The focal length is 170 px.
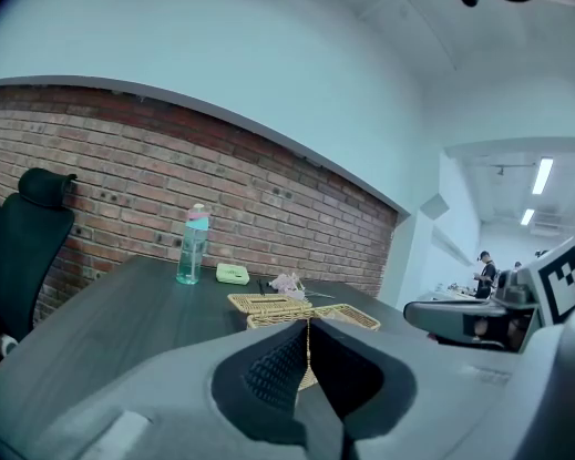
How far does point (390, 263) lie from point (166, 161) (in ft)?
5.43

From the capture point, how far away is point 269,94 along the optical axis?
651mm

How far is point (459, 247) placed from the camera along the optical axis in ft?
6.58

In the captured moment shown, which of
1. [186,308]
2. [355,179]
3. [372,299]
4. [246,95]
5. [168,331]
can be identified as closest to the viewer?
[168,331]

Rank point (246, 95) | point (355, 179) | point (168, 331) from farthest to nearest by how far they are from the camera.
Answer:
point (355, 179) > point (246, 95) > point (168, 331)

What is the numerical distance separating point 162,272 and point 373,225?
1306 mm

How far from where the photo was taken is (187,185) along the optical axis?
2.273 ft

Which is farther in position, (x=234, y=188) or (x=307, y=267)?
(x=307, y=267)

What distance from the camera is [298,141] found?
28.80 inches

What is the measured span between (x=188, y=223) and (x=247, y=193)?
34.4 centimetres

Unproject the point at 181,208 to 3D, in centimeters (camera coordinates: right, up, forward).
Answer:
(-47.1, 9.4, 69.1)

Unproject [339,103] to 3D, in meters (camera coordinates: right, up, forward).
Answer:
(0.277, 0.731, 0.801)

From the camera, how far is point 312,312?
13.69 inches

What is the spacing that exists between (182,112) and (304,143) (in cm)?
59.5

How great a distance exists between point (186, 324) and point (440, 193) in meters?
1.68

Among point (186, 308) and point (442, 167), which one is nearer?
point (186, 308)

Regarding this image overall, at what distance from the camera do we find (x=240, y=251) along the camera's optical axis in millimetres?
813

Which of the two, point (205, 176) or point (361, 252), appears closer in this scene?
point (205, 176)

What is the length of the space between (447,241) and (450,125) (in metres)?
1.61

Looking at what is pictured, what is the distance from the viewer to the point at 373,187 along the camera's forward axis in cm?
96.4

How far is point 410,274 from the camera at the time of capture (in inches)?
45.49

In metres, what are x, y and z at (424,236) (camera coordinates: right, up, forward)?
(1.226, -0.052, 1.205)

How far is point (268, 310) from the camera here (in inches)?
12.09
